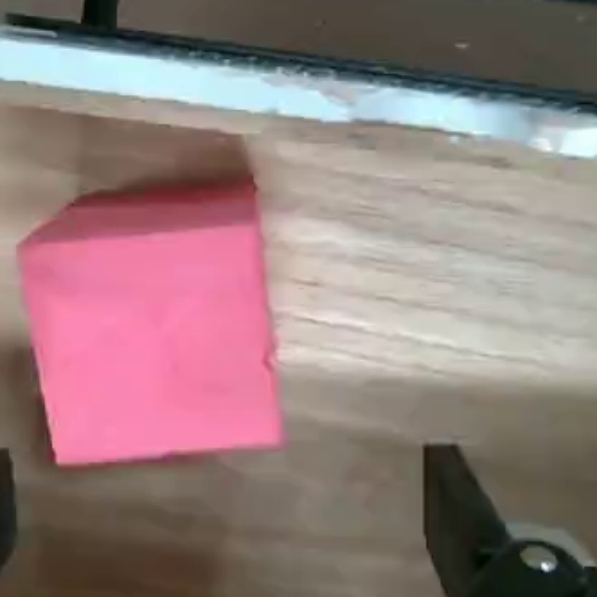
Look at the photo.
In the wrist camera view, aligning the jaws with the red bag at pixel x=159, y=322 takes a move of 16 millimetres to the left and 26 millimetres up.
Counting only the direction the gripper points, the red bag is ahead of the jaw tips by 11 millimetres.
